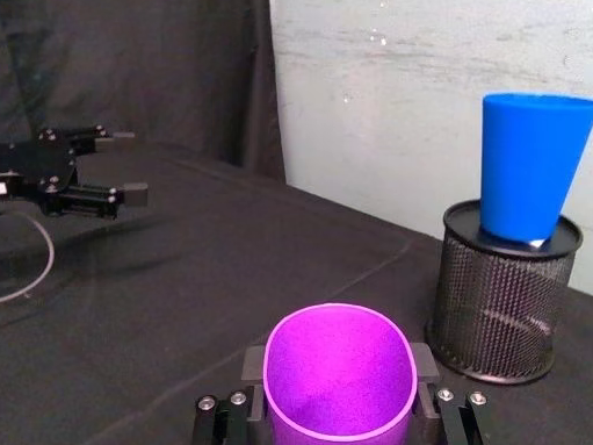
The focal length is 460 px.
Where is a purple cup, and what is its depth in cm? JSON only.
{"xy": [340, 366], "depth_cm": 17.4}
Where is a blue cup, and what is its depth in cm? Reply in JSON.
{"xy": [535, 134], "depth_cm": 24.8}
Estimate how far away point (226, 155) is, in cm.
98.5
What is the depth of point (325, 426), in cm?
18.1
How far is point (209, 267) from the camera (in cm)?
43.9
